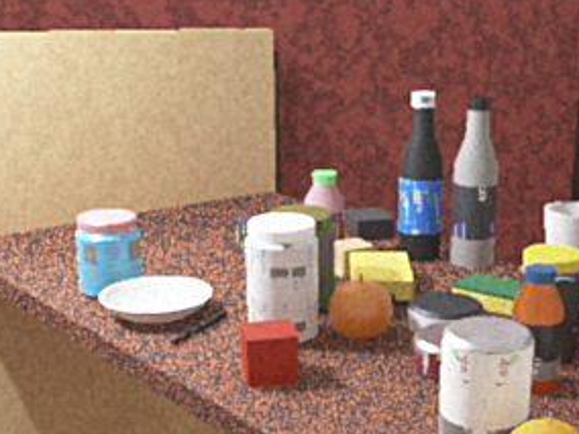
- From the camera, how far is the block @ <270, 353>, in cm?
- 89.8 cm
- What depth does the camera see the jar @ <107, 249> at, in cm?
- 113.6 cm
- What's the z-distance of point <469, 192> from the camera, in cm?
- 123.4 cm
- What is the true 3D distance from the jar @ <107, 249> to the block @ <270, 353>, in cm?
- 31.9 cm
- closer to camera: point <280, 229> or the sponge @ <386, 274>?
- point <280, 229>
